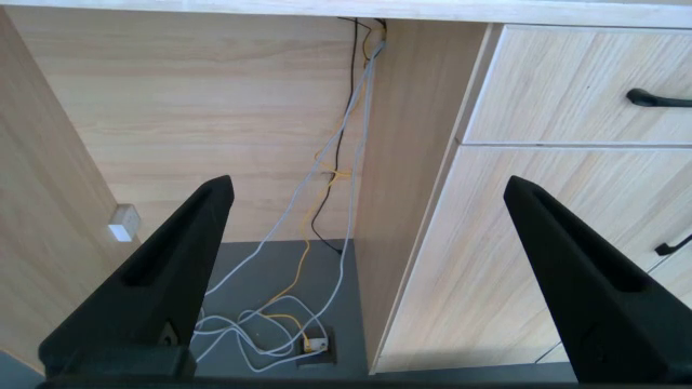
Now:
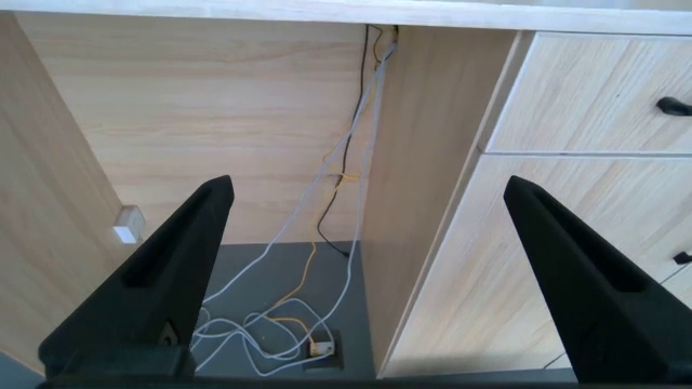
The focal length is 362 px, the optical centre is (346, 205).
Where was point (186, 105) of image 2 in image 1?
[179, 103]
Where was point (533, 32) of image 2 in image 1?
[502, 25]
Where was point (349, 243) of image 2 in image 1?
[342, 240]
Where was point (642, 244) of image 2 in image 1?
[623, 236]
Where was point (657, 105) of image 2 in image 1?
[627, 96]
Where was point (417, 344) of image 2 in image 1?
[407, 338]
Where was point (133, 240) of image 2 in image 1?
[128, 238]
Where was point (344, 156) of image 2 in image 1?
[336, 153]
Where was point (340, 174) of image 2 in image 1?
[332, 171]
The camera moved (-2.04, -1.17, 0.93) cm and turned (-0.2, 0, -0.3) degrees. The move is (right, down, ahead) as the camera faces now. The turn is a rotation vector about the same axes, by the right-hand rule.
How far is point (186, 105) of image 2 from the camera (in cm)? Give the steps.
Match in image 1: (179, 103)
Lens distortion: small
With the camera's turn undone = (179, 103) rotated by (0.2, 0, 0.3) degrees = (179, 101)
Parallax in x = 179 - 186 = -7 px, too small to triangulate
Depth ≈ 86.2 cm
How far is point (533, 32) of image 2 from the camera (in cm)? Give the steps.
Match in image 1: (502, 25)
Lens distortion: small
With the camera's turn undone = (502, 25) rotated by (0.2, 0, 0.3) degrees = (503, 24)
Parallax in x = 503 - 533 = -30 px
Pixels from centre = 503 - 346 = 157 px
Depth = (focal length × move right - pixels from centre × move ahead) / parallax = (362 × (-2.04) - 157 × 0.93) / (-30) = (-738.48 - 146.01) / (-30) = -884.49 / (-30) = 29.5 cm
